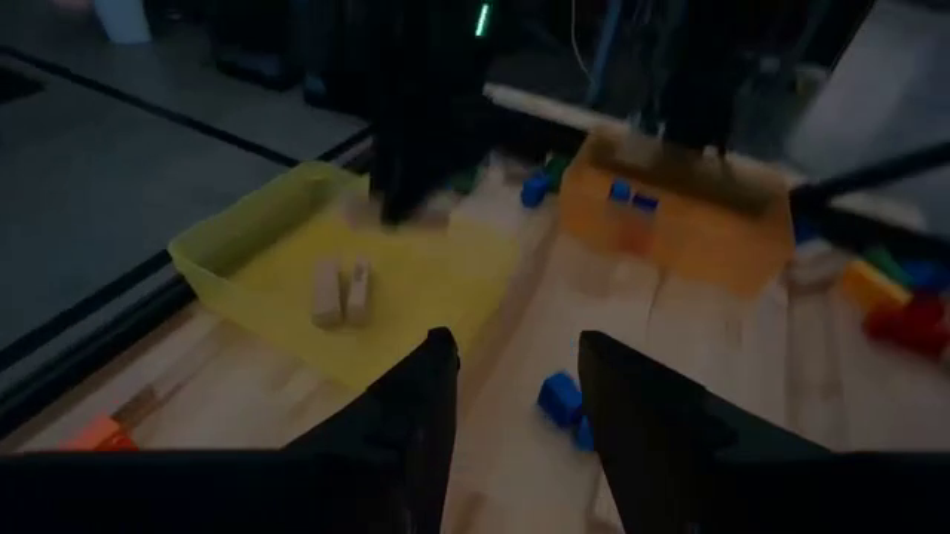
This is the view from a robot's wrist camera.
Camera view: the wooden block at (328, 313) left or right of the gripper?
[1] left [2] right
1
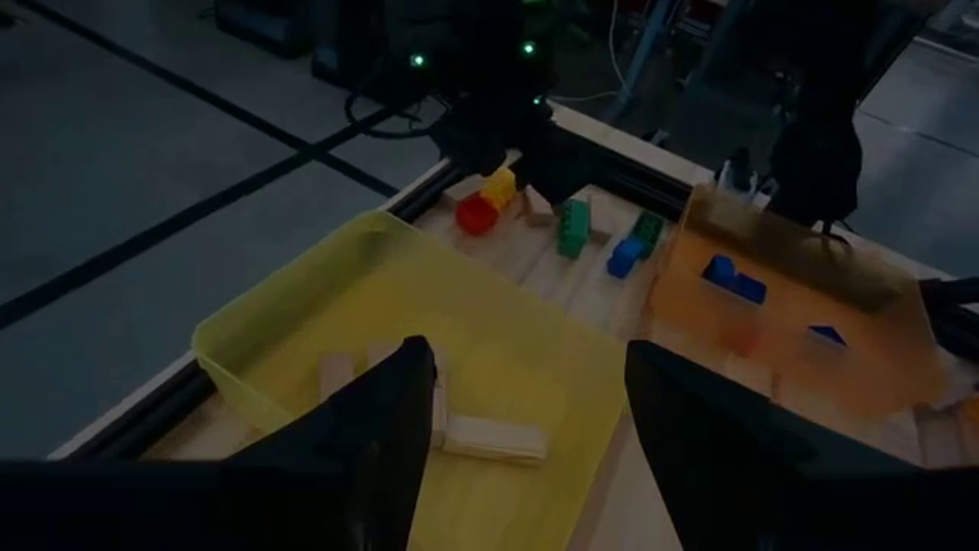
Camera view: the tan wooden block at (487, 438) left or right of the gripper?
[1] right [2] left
2
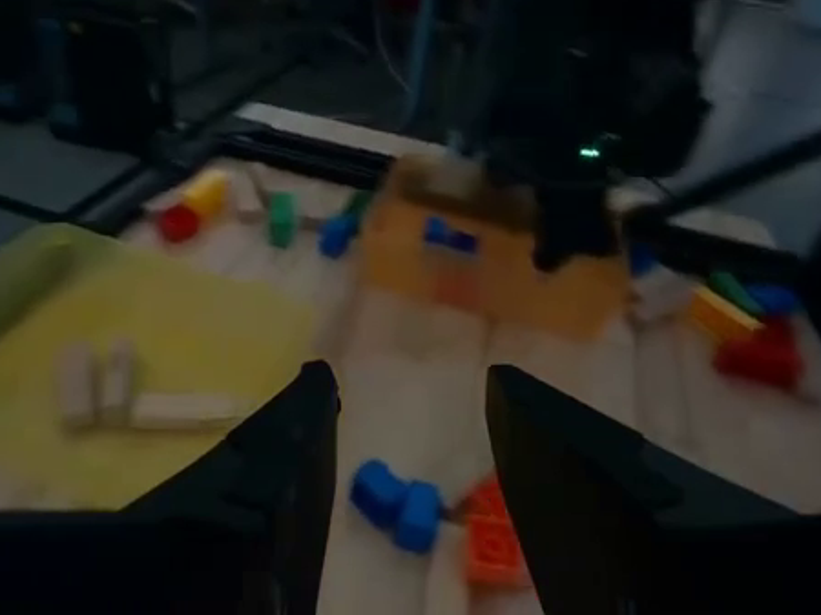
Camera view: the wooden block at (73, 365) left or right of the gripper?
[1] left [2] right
1
